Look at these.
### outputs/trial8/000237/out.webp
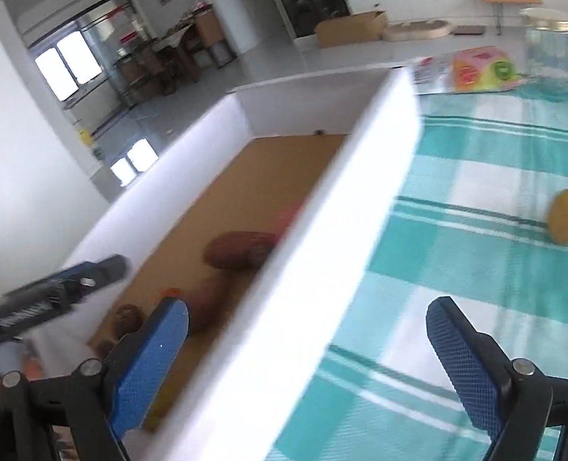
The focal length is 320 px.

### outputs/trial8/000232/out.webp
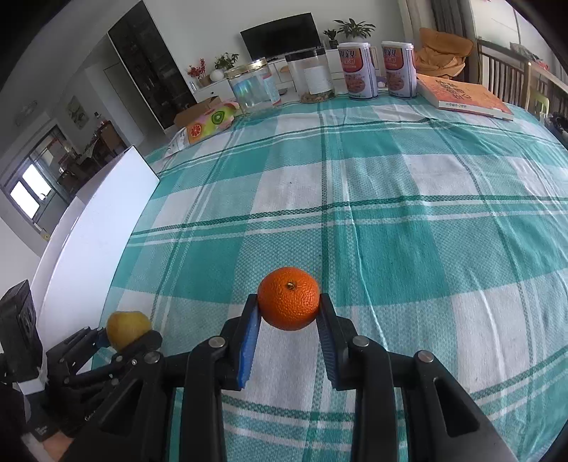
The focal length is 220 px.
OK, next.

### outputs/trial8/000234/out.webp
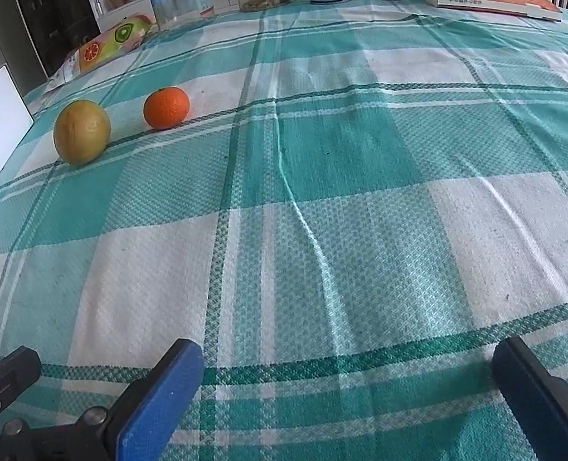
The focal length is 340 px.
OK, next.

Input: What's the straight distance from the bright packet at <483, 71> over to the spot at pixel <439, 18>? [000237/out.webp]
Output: 96.1 inches
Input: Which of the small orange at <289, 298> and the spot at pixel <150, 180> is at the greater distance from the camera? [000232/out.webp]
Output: the spot at pixel <150, 180>
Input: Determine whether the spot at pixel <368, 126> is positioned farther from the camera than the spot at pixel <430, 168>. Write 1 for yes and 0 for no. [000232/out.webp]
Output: 1
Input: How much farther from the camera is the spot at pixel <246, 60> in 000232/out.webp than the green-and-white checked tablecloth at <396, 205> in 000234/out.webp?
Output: 72.4 inches
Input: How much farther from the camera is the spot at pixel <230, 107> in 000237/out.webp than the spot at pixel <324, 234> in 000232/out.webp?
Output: 12.4 inches
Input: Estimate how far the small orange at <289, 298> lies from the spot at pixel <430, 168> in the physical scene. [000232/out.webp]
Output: 8.4 inches
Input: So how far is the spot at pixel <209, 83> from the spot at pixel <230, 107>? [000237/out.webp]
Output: 131.1 inches
